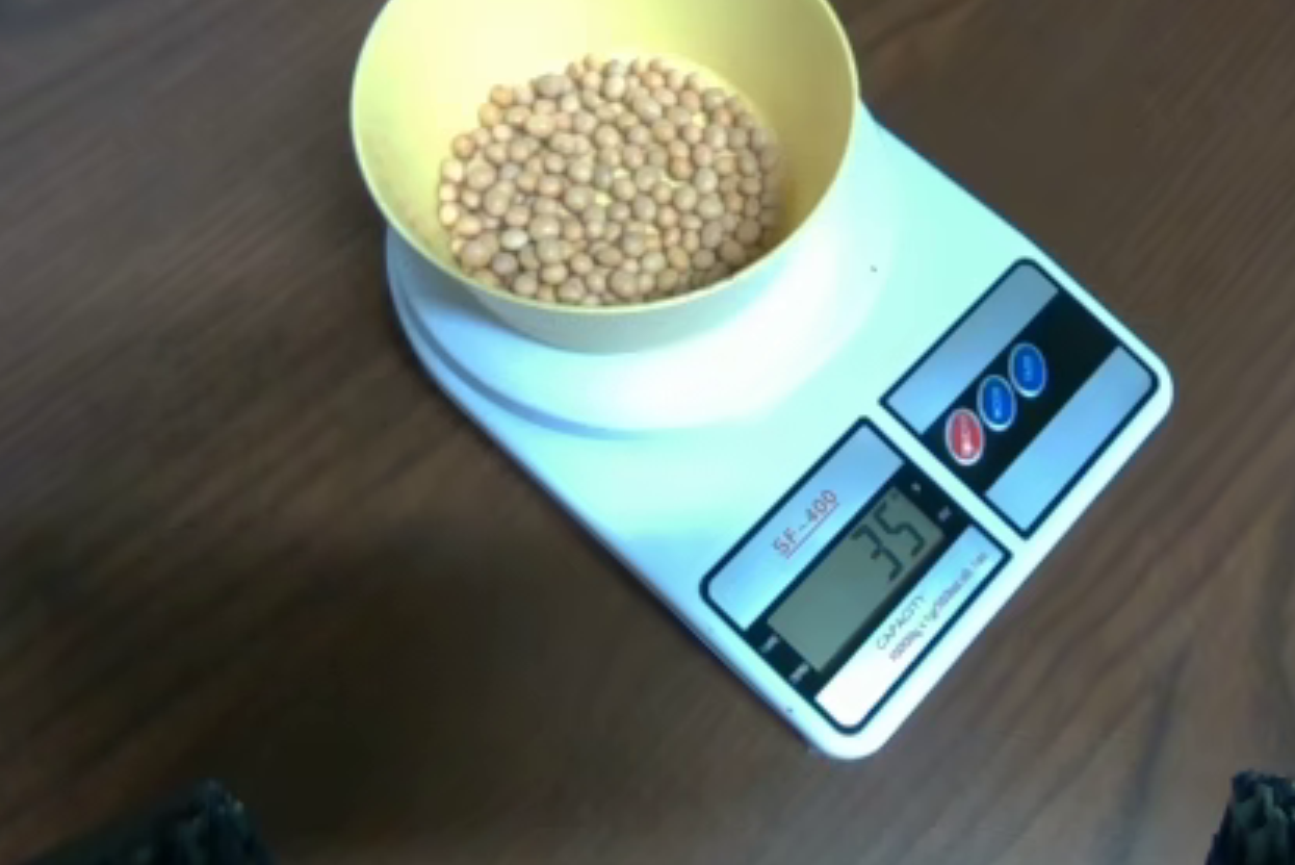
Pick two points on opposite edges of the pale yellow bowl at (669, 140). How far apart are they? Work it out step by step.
Real size ≈ 11.7 cm
Edge pixels: (357, 140), (847, 140)
Apparent size = 847 − 357 = 490 px
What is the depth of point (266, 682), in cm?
26.4
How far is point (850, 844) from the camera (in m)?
0.26
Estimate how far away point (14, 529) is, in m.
0.28
